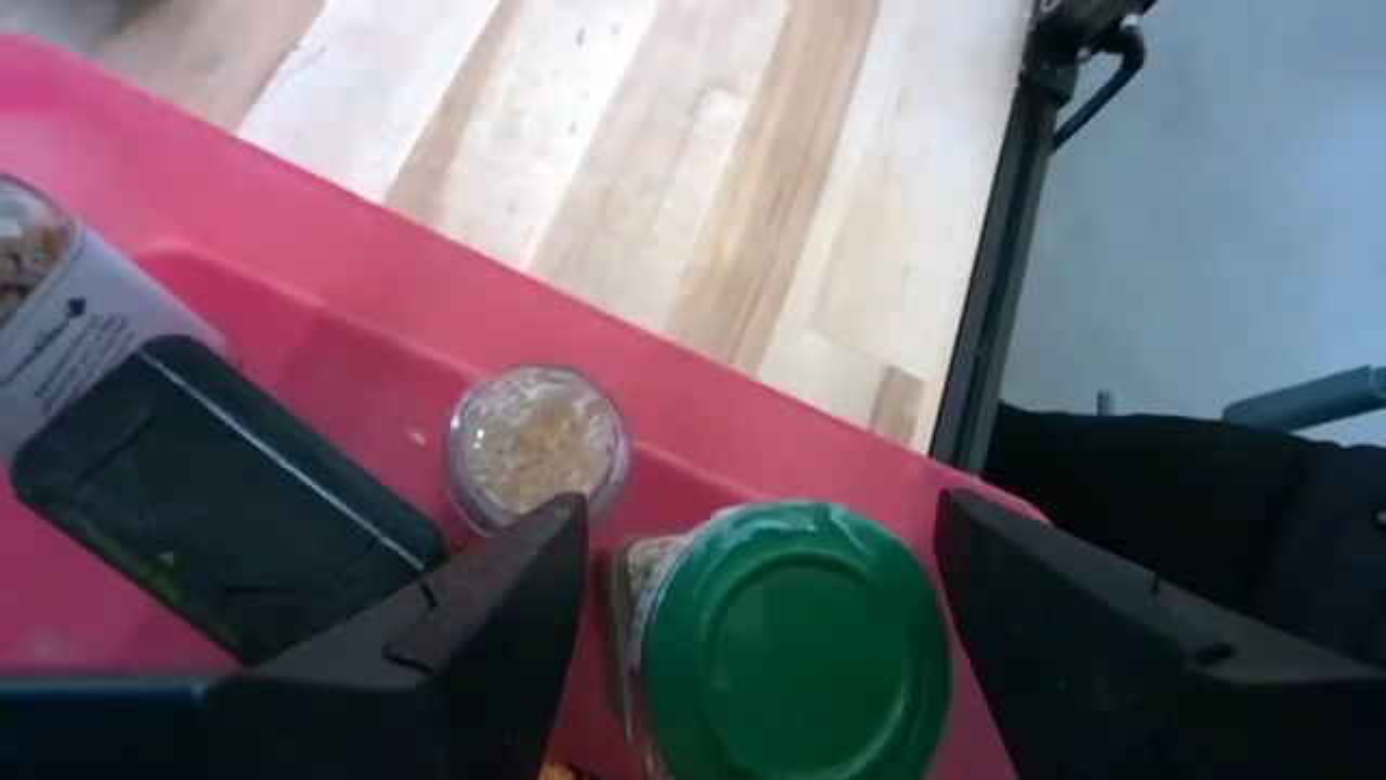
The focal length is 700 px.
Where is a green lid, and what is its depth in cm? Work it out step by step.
Location: (795, 638)
Edges: (646, 641), (947, 641)
Span in pixels = 947 - 646 = 301 px
Physical span ≈ 4.0 cm
Distance from the camera = focal length × physical span / span in pixels = 700 × 4.0 / 301 = 9.3 cm
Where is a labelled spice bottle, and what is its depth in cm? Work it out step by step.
Location: (535, 447)
Edges: (446, 458), (624, 432)
Span in pixels = √((624 - 446)² + (458 - 432)²) = 180 px
Physical span ≈ 3.5 cm
Distance from the camera = focal length × physical span / span in pixels = 700 × 3.5 / 180 = 13.6 cm
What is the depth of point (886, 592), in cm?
9.1
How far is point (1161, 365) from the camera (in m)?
1.28
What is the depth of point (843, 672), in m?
0.09
